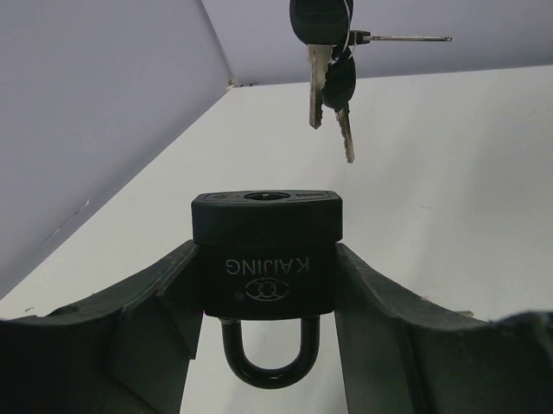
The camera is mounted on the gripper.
<question>I'm checking: the padlock at (266, 233) further than 5.4 cm from the camera?
A) No
B) Yes</question>
<answer>B</answer>
<question>From the camera's point of view, how much farther is the point at (474, 196) than the point at (221, 373)?
A) 5.4 cm
B) 11.3 cm</question>
<answer>A</answer>
<question>Which is nearer to us in this shot, the point at (57, 87) or the point at (250, 289)?
A) the point at (250, 289)
B) the point at (57, 87)</question>
<answer>A</answer>
<question>How far back is the point at (437, 76) relative to the point at (156, 373), as seen by the camera?
A) 44.8 cm
B) 27.6 cm</question>
<answer>A</answer>
<question>Estimate the distance that separates the padlock at (266, 233) and the point at (98, 280).
A) 38.8 cm
B) 116.7 cm
C) 67.3 cm</question>
<answer>A</answer>
<question>the depth at the point at (98, 280)?
A) 42.4 cm
B) 66.3 cm
C) 17.4 cm
D) 27.1 cm</question>
<answer>A</answer>
